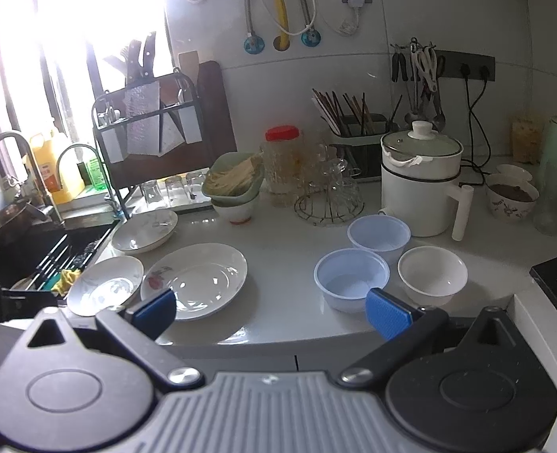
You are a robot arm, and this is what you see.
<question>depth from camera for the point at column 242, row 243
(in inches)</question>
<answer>25.1 inches</answer>
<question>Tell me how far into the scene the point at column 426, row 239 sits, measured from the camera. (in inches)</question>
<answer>21.8 inches</answer>
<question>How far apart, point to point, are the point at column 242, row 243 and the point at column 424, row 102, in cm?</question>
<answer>60.8 centimetres</answer>
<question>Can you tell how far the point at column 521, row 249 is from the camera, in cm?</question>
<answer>46.5 centimetres</answer>
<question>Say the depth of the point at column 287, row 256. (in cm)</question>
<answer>58.2 centimetres</answer>
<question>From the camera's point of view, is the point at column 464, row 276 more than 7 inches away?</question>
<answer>Yes</answer>
